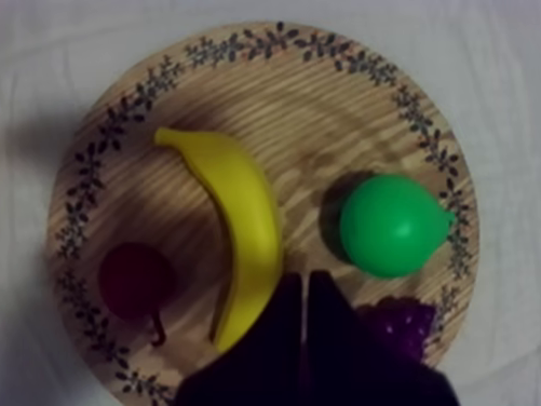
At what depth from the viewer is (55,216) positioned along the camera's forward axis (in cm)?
26.5

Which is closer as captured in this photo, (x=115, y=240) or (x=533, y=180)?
(x=115, y=240)

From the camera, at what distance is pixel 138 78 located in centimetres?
27.1

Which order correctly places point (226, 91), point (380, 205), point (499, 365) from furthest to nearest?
1. point (499, 365)
2. point (226, 91)
3. point (380, 205)

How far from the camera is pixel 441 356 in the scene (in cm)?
30.4

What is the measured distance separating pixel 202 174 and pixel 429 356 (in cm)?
22.4

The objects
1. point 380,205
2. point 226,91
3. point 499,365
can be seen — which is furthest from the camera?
point 499,365

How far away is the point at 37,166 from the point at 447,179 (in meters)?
0.31

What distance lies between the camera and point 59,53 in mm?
272

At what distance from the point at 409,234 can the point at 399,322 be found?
0.257 ft

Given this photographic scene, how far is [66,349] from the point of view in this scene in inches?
10.87

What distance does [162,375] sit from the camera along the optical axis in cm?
28.4

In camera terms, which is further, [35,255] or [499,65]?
[499,65]

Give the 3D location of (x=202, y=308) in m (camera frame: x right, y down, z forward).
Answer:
(-0.049, 0.075, 0.291)

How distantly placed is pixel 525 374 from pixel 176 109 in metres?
0.39

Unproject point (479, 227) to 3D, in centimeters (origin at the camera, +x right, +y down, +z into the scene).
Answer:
(17.6, 2.0, 32.0)

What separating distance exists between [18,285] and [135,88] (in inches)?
6.73

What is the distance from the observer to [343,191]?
0.992 feet

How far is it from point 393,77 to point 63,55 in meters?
0.25

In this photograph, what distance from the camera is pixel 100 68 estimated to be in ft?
0.91

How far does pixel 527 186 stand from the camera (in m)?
0.33

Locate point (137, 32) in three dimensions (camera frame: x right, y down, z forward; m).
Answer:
(-0.100, -0.126, 0.281)

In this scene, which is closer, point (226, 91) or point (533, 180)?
point (226, 91)
